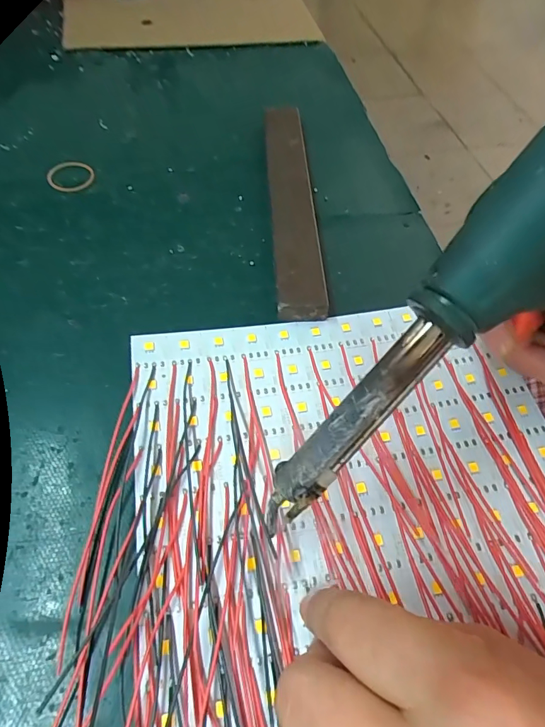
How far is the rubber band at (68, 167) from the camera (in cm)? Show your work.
Edge pixels: (45, 177), (95, 177)
True size ≈ 3.6 cm
Size in pixels = 95 − 45 = 50 px
Focal length ≈ 430 px
Depth = focal length × true size / size in pixels = 430 × 3.6 / 50 = 31.0 cm
